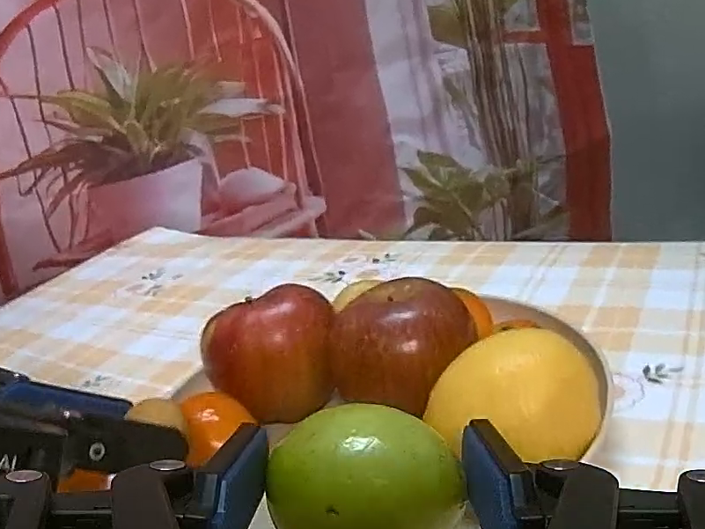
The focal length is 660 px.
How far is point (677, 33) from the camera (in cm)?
134.1
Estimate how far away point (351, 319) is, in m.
0.268
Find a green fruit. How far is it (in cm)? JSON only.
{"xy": [363, 481], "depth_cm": 12.3}
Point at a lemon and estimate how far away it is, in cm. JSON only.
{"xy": [529, 382], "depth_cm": 20.7}
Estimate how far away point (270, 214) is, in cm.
83.4
